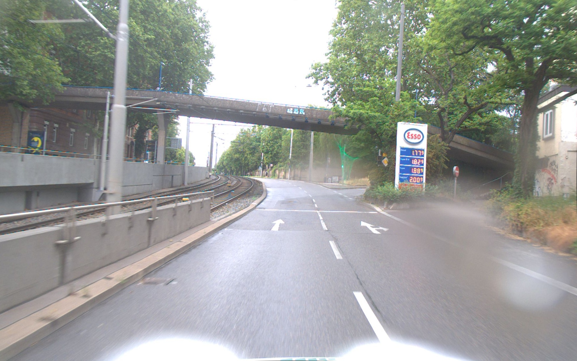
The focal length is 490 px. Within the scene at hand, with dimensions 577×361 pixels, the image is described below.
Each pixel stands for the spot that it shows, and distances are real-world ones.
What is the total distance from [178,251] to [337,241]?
14.9 feet

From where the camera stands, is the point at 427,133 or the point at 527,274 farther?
the point at 427,133

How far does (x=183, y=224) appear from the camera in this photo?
12090 millimetres

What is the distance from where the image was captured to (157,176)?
3734 centimetres

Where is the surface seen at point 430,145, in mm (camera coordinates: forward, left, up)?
(31770, -8988, 2022)

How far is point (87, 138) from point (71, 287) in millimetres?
58974

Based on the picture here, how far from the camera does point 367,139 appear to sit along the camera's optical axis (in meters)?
32.0

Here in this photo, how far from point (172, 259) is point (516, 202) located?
432 inches

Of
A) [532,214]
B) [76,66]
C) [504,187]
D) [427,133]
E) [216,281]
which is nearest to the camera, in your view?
[216,281]

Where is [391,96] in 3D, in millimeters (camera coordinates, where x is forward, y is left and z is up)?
(32290, -6534, 5169)

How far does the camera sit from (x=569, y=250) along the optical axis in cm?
1119

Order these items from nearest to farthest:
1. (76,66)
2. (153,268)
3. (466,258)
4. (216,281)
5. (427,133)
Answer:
(216,281) → (153,268) → (466,258) → (427,133) → (76,66)

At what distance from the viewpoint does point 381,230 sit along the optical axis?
15.9m

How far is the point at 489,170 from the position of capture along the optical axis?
45.6 m

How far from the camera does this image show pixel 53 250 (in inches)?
224

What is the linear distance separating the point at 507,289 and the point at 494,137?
1451 inches

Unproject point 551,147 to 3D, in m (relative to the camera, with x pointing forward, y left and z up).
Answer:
(32.57, -17.31, 1.95)

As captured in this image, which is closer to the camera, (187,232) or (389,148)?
(187,232)

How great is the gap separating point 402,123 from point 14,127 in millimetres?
37166

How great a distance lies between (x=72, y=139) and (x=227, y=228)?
159ft

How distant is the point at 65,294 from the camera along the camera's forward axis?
18.5ft

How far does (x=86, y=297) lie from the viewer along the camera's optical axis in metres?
5.65

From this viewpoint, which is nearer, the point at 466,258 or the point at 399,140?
the point at 466,258
